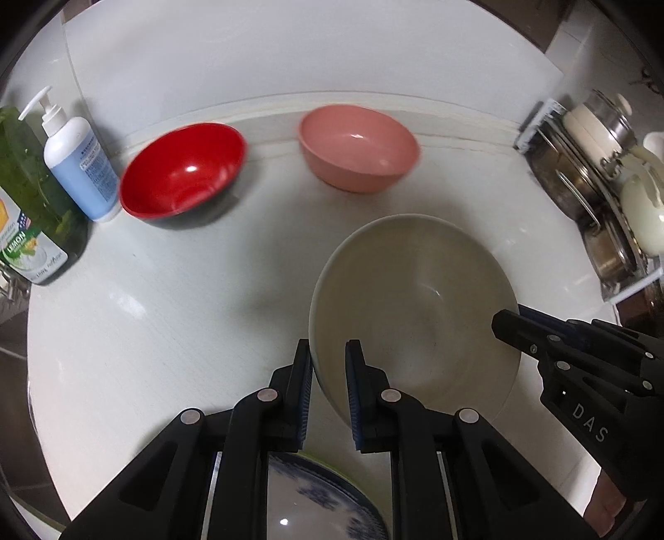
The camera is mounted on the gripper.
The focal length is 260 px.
For this image, determine the depth of the blue-patterned plate seen at x=328, y=494.
0.124 m
Would you say the large cream bowl seen at x=419, y=307 or the red bowl seen at x=182, y=170 is farther from the camera?
The red bowl
Compute the norm of the vector from the pink bowl seen at x=359, y=147 to pixel x=151, y=103.
0.244 m
How long would a straight line from the large cream bowl seen at x=419, y=307 to pixel x=302, y=82 be?
0.264 m
Does pixel x=142, y=422 or the pink bowl seen at x=359, y=147 sit farther from the camera?
The pink bowl seen at x=359, y=147
Depth of pixel x=151, y=103 from the viewer?
0.168 m
Length of the straight line joining pixel x=333, y=501 and the blue-patterned plate seen at x=328, y=494?
0.007 m
